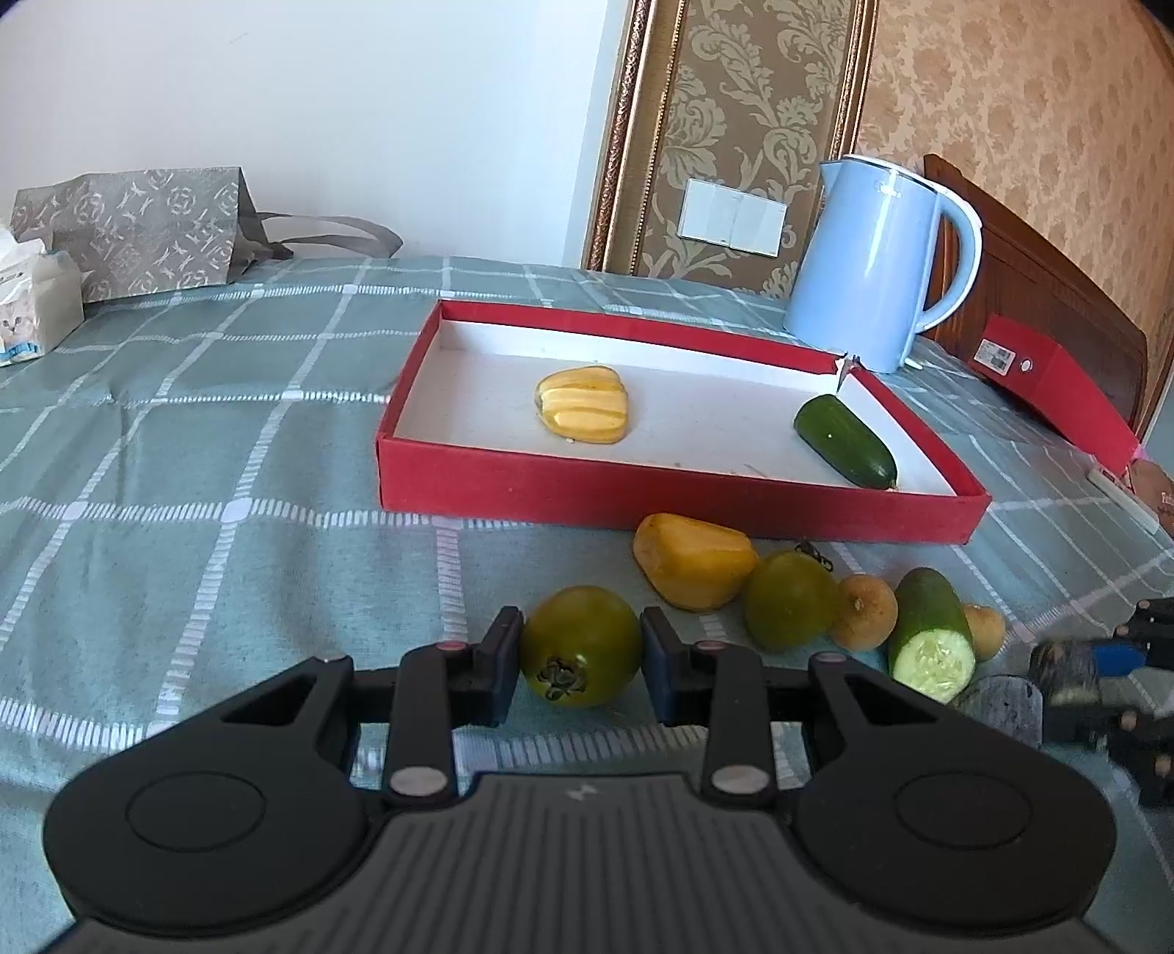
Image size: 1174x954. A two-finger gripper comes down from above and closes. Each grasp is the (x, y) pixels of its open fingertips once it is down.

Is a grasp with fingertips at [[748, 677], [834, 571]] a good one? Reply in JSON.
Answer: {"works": true}

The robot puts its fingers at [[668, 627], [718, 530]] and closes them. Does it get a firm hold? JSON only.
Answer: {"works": false, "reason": "blocked"}

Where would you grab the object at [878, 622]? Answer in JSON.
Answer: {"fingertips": [[838, 569], [847, 700]]}

